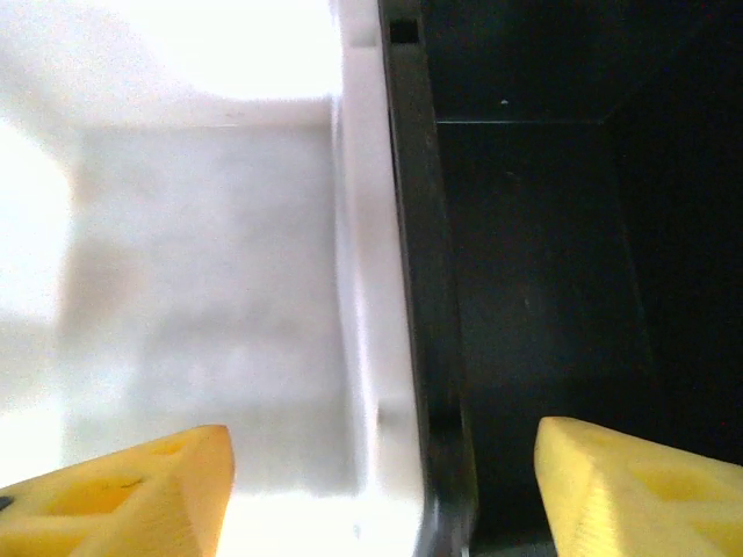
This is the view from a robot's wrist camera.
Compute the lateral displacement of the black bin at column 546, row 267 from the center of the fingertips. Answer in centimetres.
Right 6.5 centimetres
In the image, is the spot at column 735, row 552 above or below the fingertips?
Below
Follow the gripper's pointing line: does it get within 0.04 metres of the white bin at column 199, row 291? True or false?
False
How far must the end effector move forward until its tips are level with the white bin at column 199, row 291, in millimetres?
75 millimetres
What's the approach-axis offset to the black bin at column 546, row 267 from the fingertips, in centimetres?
9.3 centimetres
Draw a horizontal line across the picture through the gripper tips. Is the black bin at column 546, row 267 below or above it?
Above
